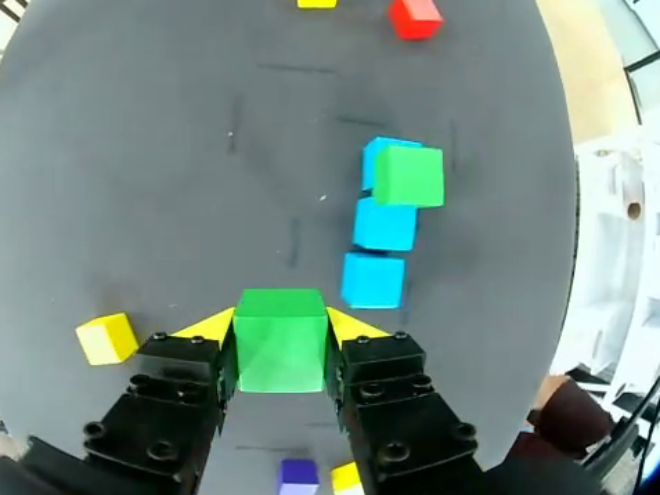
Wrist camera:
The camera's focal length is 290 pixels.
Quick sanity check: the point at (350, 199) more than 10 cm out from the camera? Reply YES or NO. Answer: YES
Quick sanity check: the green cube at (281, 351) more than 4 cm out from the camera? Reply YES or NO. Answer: YES
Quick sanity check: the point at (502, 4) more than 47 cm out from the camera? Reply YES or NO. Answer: NO
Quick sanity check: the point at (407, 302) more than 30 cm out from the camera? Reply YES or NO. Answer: NO
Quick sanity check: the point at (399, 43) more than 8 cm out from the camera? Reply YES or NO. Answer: YES
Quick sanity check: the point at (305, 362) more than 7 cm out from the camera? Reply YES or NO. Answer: YES
